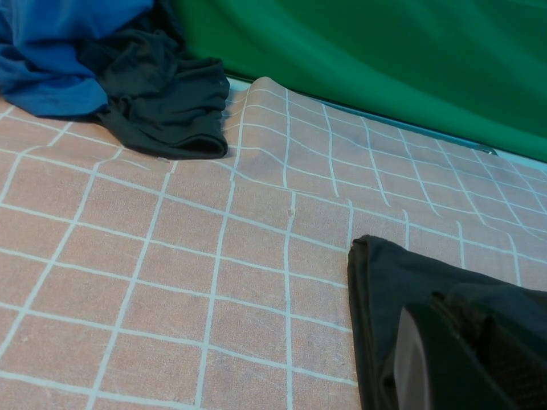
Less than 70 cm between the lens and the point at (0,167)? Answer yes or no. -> yes
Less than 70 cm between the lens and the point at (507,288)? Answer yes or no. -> yes
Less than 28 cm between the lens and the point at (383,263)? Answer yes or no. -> no
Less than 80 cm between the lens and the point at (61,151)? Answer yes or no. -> yes
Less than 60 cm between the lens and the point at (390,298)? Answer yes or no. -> yes
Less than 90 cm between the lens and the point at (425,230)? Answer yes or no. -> yes
